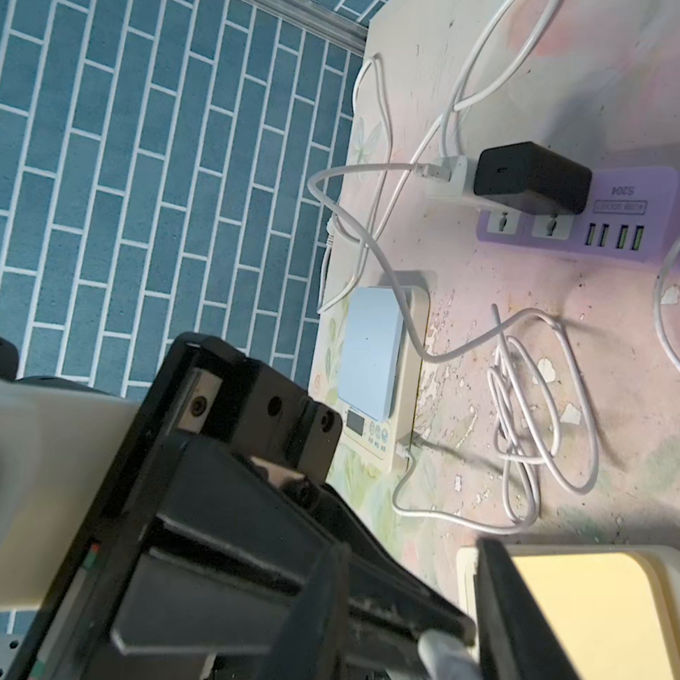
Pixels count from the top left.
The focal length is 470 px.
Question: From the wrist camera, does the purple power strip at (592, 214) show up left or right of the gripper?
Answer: right

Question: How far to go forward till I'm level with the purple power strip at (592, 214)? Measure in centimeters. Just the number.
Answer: 21

